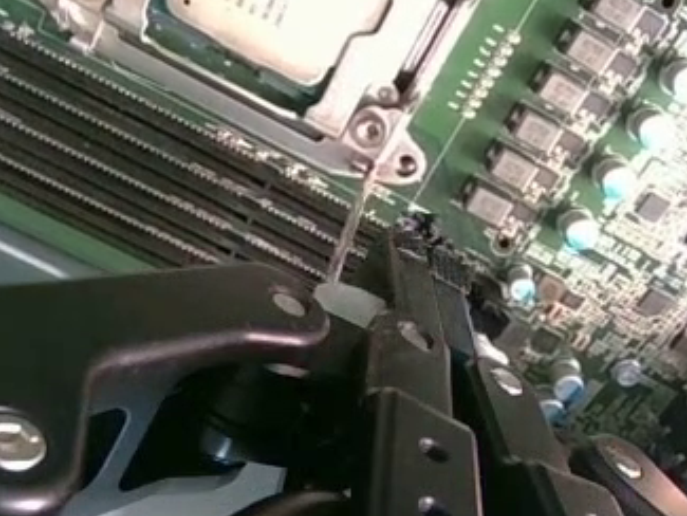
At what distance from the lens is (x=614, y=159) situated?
0.658 feet

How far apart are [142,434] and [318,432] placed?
2.4cm

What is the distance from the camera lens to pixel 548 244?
8.34 inches

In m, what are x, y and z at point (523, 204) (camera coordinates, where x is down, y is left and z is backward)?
(-0.013, -0.044, -0.208)

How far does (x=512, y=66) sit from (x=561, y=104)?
1.4cm

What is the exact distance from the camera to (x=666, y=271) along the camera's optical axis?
21.4 centimetres

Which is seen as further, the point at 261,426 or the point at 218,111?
the point at 218,111

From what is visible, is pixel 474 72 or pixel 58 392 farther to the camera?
pixel 474 72

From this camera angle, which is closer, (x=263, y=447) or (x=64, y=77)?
(x=263, y=447)

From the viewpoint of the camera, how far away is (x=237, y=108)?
0.201 meters

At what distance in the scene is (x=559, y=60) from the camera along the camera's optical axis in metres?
0.194

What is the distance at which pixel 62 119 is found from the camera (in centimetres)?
20.2

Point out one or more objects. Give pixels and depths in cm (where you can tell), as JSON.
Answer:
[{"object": "thin wire lever", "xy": [347, 233]}, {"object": "cpu cover", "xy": [404, 56], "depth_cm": 18.9}, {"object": "green motherboard", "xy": [637, 79], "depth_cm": 19.5}]

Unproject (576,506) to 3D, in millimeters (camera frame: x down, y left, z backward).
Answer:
(28, -27, -93)

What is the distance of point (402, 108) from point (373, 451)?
0.395 feet

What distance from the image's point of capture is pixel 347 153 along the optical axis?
0.666ft

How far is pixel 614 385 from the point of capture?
22.8cm

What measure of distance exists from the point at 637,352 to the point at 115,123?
14.7cm
